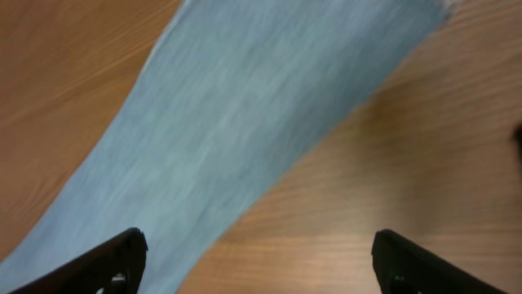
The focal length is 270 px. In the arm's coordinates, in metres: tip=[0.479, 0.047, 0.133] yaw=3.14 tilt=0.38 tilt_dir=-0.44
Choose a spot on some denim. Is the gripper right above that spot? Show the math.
Denim: pixel (262, 69)
Spot straight below the gripper: (317, 145)
Error right in the image ~ -0.050 m
Error up in the image ~ 0.061 m
Image right, in the arm's axes = (cos(yaw), sin(yaw)) = (cos(3.14), sin(3.14)) = (-1.000, 0.002)
Image up, in the arm's axes = (-sin(yaw), cos(yaw)) = (-0.002, -1.000)
Move = error right * image right + error up * image up = -0.050 * (-1.000, 0.002) + 0.061 * (-0.002, -1.000) = (0.050, -0.061) m
New position = tip + move = (0.479, 0.047) + (0.050, -0.061) = (0.529, -0.014) m
Distance to move = sqrt(0.050**2 + (-0.061)**2) = 0.079 m
Lined up (within 0.02 m)? 0.079 >= 0.02, so no
